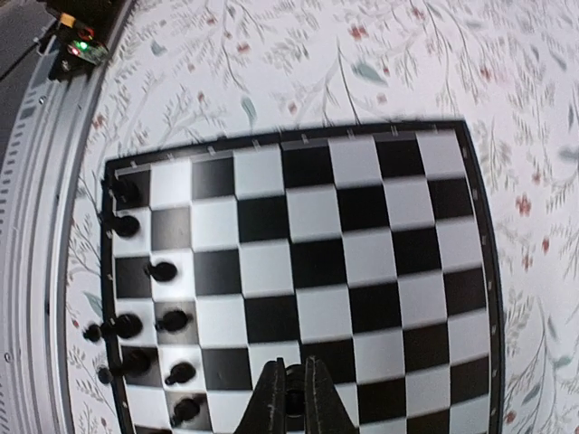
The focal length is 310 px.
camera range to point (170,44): 25 cm
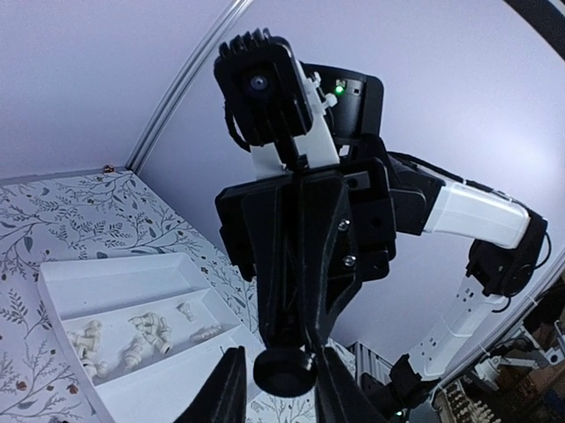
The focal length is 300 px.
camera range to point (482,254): 36 cm
